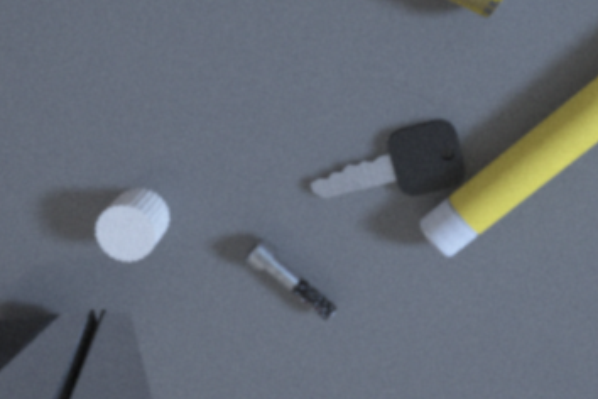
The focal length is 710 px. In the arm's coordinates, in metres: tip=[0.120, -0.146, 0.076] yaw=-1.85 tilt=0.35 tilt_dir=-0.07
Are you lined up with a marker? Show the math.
Marker: pixel (592, 114)
Where the gripper would land: (246, 128)
Gap right in the image ~ 0.095 m
Gap up in the image ~ 0.010 m
Image right, in the arm's axes = (cos(yaw), sin(yaw)) = (cos(-1.85), sin(-1.85)) = (-0.276, -0.961)
Image up, in the arm's axes = (-sin(yaw), cos(yaw)) = (0.961, -0.276)
Move = gap right * image right + gap up * image up = 0.095 * (-0.276, -0.961) + 0.010 * (0.961, -0.276) = (-0.017, -0.094) m
Target = tip + move = (0.120, -0.146) + (-0.017, -0.094) = (0.103, -0.240) m
Length of the move = sqrt((-0.017)**2 + (-0.094)**2) = 0.096 m
Lined up (within 0.02 m)? 0.096 >= 0.02, so no
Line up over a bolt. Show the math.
Bolt: pixel (288, 278)
Where the gripper would land: (246, 128)
Gap right in the image ~ 0.014 m
Gap up in the image ~ -0.044 m
Image right, in the arm's axes = (cos(yaw), sin(yaw)) = (cos(-1.85), sin(-1.85)) = (-0.276, -0.961)
Image up, in the arm's axes = (-sin(yaw), cos(yaw)) = (0.961, -0.276)
Move = gap right * image right + gap up * image up = 0.014 * (-0.276, -0.961) + (-0.044) * (0.961, -0.276) = (-0.046, -0.001) m
Target = tip + move = (0.120, -0.146) + (-0.046, -0.001) = (0.074, -0.147) m
Length of the move = sqrt((-0.046)**2 + (-0.001)**2) = 0.046 m
Already lined up (within 0.02 m)? 0.046 >= 0.02, so no
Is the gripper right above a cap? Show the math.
Cap: pixel (132, 225)
Where the gripper would land: (246, 128)
Gap right in the image ~ -0.030 m
Gap up in the image ~ -0.025 m
Image right, in the arm's axes = (cos(yaw), sin(yaw)) = (cos(-1.85), sin(-1.85)) = (-0.276, -0.961)
Image up, in the arm's axes = (-sin(yaw), cos(yaw)) = (0.961, -0.276)
Move = gap right * image right + gap up * image up = -0.030 * (-0.276, -0.961) + (-0.025) * (0.961, -0.276) = (-0.016, 0.036) m
Target = tip + move = (0.120, -0.146) + (-0.016, 0.036) = (0.104, -0.110) m
Length of the move = sqrt((-0.016)**2 + 0.036**2) = 0.039 m
Lined up (within 0.02 m)? 0.039 >= 0.02, so no
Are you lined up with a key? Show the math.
Key: pixel (404, 163)
Where the gripper would land: (246, 128)
Gap right in the image ~ 0.047 m
Gap up in the image ~ -0.008 m
Image right, in the arm's axes = (cos(yaw), sin(yaw)) = (cos(-1.85), sin(-1.85)) = (-0.276, -0.961)
Image up, in the arm's axes = (-sin(yaw), cos(yaw)) = (0.961, -0.276)
Move = gap right * image right + gap up * image up = 0.047 * (-0.276, -0.961) + (-0.008) * (0.961, -0.276) = (-0.021, -0.043) m
Target = tip + move = (0.120, -0.146) + (-0.021, -0.043) = (0.099, -0.189) m
Length of the move = sqrt((-0.021)**2 + (-0.043)**2) = 0.048 m
Lined up (within 0.02 m)? 0.048 >= 0.02, so no
